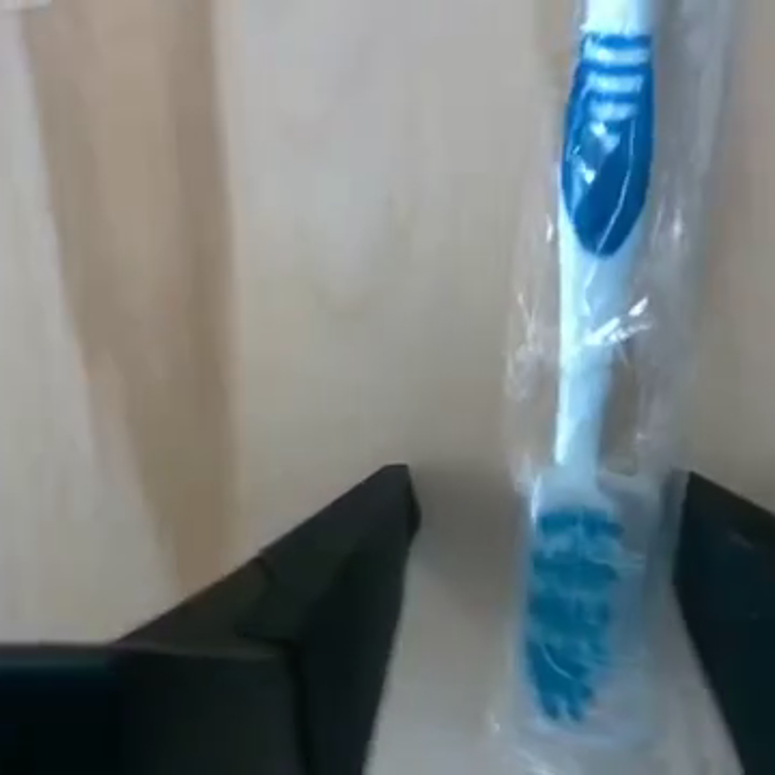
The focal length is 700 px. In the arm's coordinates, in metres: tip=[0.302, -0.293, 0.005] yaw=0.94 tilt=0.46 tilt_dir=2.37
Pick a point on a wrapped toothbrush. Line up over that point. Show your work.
Wrapped toothbrush: at (590, 369)
Going straight down, the gripper lands at: (534, 515)
Error right in the picture ~ 0.005 m
Error up in the picture ~ 0.020 m
Picture right, in the arm's axes = (cos(yaw), sin(yaw)) = (cos(0.94), sin(0.94)) = (0.590, 0.808)
Picture up, in the arm's axes = (-sin(yaw), cos(yaw)) = (-0.808, 0.590)
Move = error right * picture right + error up * picture up = 0.005 * (0.590, 0.808) + 0.020 * (-0.808, 0.590) = (-0.013, 0.016) m
Goal = tip + move = (0.302, -0.293) + (-0.013, 0.016) = (0.289, -0.277) m
Distance to move = sqrt((-0.013)**2 + 0.016**2) = 0.021 m
Lined up before moving (within 0.02 m)? 0.021 >= 0.02, so no
